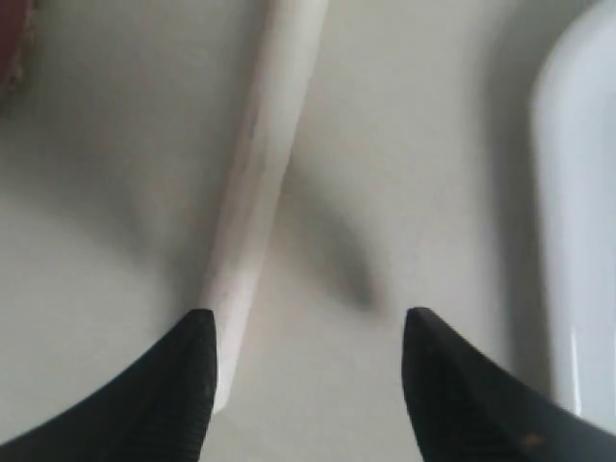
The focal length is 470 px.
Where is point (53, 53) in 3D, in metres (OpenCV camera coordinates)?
(-0.075, -0.048, 0.143)

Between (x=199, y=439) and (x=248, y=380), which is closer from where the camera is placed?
(x=199, y=439)

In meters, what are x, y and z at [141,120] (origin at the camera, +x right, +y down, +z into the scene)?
(-0.049, -0.027, 0.142)

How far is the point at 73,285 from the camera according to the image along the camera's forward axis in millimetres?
153

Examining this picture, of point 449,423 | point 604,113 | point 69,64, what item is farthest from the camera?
point 69,64

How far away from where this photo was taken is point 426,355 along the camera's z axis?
3.93 inches

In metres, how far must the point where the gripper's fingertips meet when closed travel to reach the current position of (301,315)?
0.022

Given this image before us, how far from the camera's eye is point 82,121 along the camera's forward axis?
0.145 metres

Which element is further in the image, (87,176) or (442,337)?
(87,176)

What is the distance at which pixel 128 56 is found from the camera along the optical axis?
0.140m

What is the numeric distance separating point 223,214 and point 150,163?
0.088 ft

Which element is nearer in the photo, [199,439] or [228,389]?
[199,439]

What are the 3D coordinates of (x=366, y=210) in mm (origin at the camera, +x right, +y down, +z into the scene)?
(17, -1, 135)

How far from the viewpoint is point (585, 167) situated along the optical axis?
0.403ft

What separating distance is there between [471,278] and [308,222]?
48mm

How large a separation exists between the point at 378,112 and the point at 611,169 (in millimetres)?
61

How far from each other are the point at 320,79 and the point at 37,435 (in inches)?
4.07

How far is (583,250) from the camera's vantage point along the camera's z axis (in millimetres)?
125

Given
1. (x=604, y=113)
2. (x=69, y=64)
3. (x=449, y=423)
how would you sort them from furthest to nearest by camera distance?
(x=69, y=64) > (x=604, y=113) > (x=449, y=423)

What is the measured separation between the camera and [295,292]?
141 millimetres

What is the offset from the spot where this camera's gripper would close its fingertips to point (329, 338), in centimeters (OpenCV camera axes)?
(0.5, 0.4, 2.2)

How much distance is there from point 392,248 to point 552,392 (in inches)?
2.25

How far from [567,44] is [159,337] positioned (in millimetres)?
140

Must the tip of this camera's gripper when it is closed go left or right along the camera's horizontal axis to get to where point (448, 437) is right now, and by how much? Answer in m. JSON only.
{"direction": "right", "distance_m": 0.025}

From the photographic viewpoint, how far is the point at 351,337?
0.461 feet

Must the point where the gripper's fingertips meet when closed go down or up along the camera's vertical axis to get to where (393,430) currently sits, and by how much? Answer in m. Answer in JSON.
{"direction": "down", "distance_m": 0.032}

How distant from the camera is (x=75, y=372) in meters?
0.157
